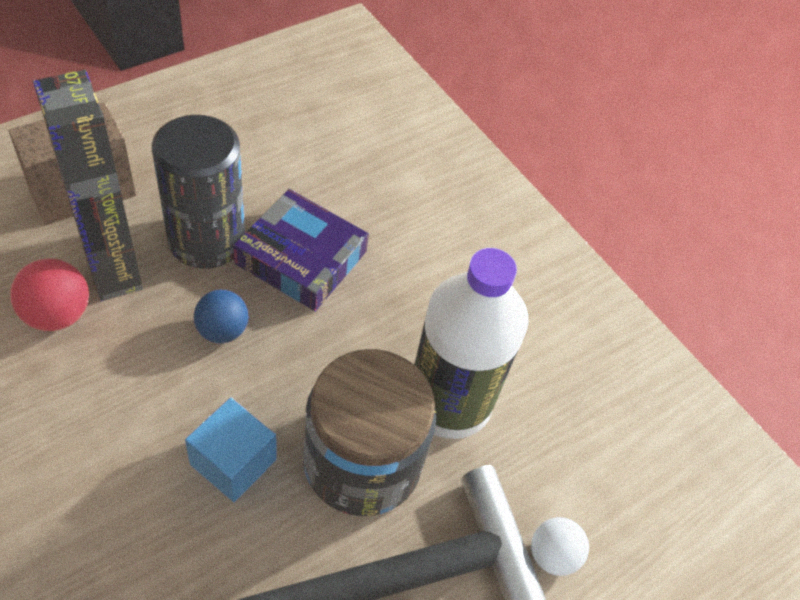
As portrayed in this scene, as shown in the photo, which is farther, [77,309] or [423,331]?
[77,309]

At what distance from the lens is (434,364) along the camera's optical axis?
618 mm

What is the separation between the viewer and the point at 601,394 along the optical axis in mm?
726

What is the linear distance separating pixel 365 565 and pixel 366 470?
74 mm

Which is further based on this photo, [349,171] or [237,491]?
[349,171]

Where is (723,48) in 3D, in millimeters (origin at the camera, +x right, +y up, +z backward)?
(781, 607, -2133)

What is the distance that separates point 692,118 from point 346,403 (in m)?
1.63

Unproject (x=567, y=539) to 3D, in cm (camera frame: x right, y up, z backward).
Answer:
(11.6, -16.5, -61.0)

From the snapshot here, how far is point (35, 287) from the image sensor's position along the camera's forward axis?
2.172ft

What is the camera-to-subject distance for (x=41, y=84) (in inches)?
22.97

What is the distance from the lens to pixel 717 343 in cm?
163.5

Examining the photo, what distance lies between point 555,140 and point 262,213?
1216 millimetres

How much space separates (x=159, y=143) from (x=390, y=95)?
304mm

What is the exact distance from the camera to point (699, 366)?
29.62 inches

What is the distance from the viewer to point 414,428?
1.903 feet

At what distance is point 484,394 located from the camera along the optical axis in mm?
635

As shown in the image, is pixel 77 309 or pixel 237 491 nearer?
pixel 237 491
